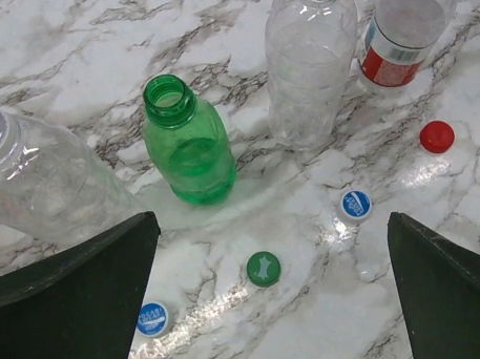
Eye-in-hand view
### Quick check: how far is the green cap at pixel (x=263, y=267) from the green bottle at pixel (x=184, y=130)? Reply in plain English.
The Euclidean distance from the green cap at pixel (x=263, y=267) to the green bottle at pixel (x=184, y=130) measures 5.8 inches.

### the green cap at pixel (x=263, y=267), width
Reply in plain English.
For the green cap at pixel (x=263, y=267), the width is 1.1 inches.

### For a two-finger grasp, how wide is the red cap at pixel (x=436, y=135)? Reply in plain English.
The estimated width of the red cap at pixel (x=436, y=135) is 1.2 inches.

### Estimate depth: the blue cap at pixel (x=153, y=316). Reply in plain English.
The picture puts the blue cap at pixel (x=153, y=316) at a depth of 13.1 inches.

### Which one is farther, camera-wise: the red cap at pixel (x=436, y=135) or the green bottle at pixel (x=184, y=130)? Reply in plain English.
Measured from the camera, the farther of the red cap at pixel (x=436, y=135) and the green bottle at pixel (x=184, y=130) is the red cap.

